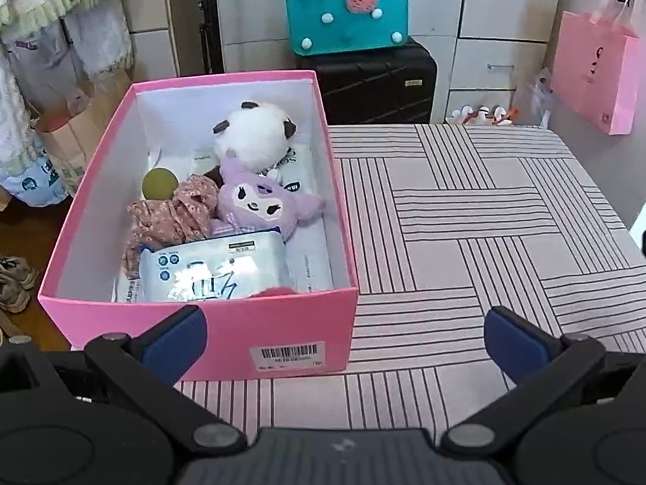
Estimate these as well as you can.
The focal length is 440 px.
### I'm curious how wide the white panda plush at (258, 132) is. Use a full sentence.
Edge to edge, the white panda plush at (258, 132) spans 7.5 centimeters.

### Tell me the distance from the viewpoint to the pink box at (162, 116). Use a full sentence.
The depth of the pink box at (162, 116) is 45.6 centimeters.

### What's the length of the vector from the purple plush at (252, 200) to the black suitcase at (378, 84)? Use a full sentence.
The black suitcase at (378, 84) lies at a distance from the purple plush at (252, 200) of about 75.9 centimeters.

